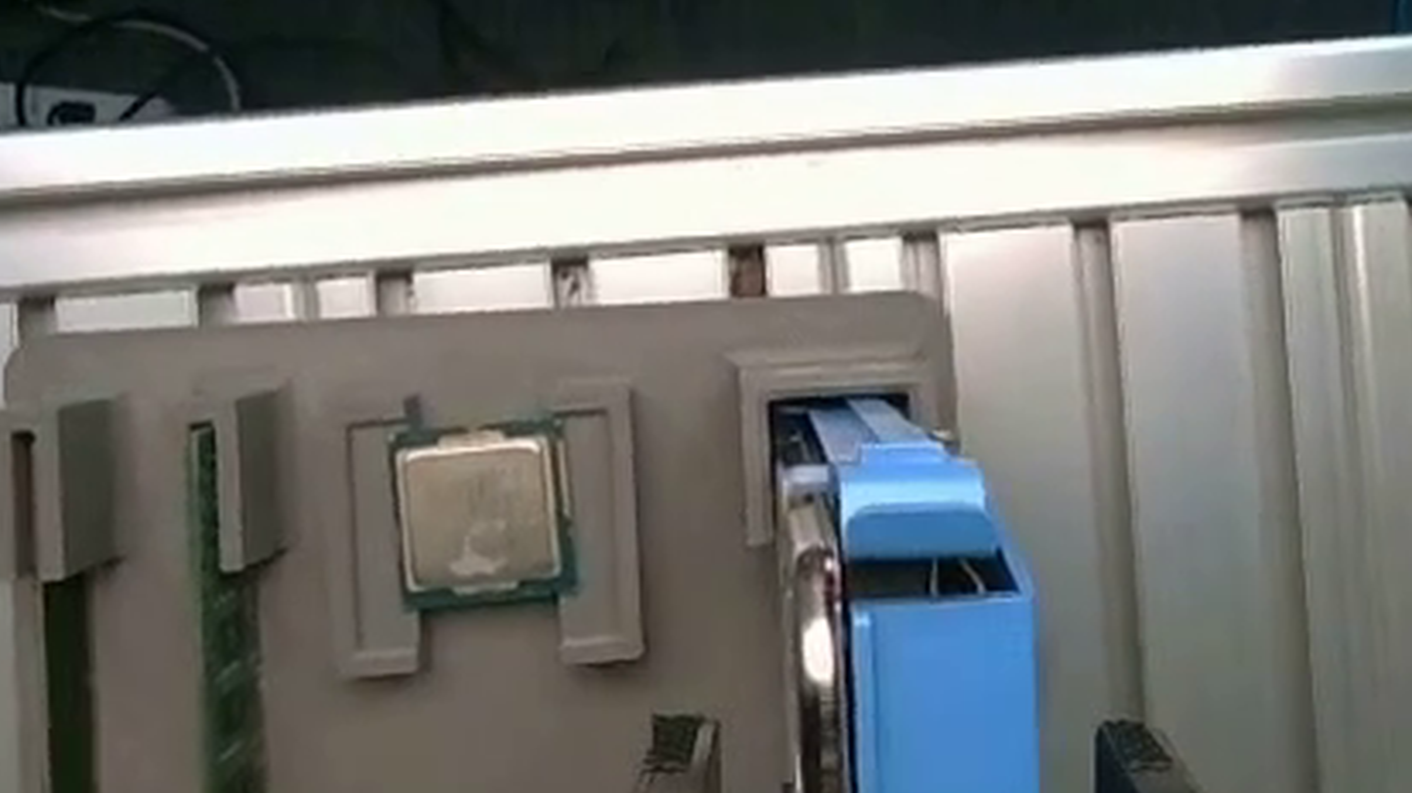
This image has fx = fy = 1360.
Q: When you look at this picture and think about how far things are from the camera, which would you say is nearer, the disk or the grey holder tray?
A: disk
Q: Ignore everything else; how wide is the processor chip (inches)? Leave out the unit.
A: 1.3
Q: Distance of the processor chip from the lens (inches)? Leave out the unit.
A: 11.2
